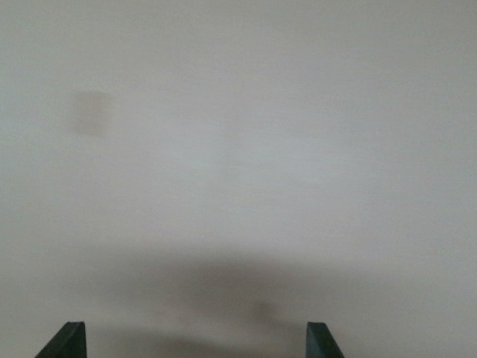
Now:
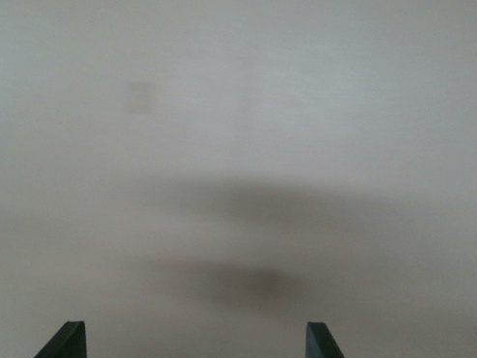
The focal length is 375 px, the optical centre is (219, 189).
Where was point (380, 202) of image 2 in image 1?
[426, 280]
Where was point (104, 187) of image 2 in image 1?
[25, 241]
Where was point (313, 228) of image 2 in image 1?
[331, 315]
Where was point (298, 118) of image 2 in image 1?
[311, 155]
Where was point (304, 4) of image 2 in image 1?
[323, 10]
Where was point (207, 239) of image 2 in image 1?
[172, 327]
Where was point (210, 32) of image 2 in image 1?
[196, 36]
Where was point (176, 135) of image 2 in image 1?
[139, 171]
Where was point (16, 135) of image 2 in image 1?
out of view
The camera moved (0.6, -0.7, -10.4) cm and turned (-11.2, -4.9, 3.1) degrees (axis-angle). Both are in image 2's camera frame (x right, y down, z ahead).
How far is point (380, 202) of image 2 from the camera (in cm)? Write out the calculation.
In image 1: (426, 280)
Lens distortion: small
Corrected for the turn = (426, 280) rotated by (11.2, 4.9, -3.1) degrees = (467, 195)
Disparity in x = 467 − 380 = 87 px
Pixels from centre = 467 − 219 = 248 px
Depth = (focal length × move right − pixels from centre × move ahead) / disparity = (375 × 0.6 − 248 × (-10.4)) / 87 = (225 − (-2579.2)) / 87 = 2804.2 / 87 = 32.2 cm
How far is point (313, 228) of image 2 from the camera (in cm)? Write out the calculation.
In image 1: (331, 315)
Lens distortion: small
Corrected for the turn = (331, 315) rotated by (11.2, 4.9, -3.1) degrees = (366, 233)
Disparity in x = 366 − 313 = 53 px
Pixels from centre = 366 − 219 = 147 px
Depth = (focal length × move right − pixels from centre × move ahead) / disparity = (375 × 0.6 − 147 × (-10.4)) / 53 = (225 − (-1528.8)) / 53 = 1753.8 / 53 = 33.1 cm
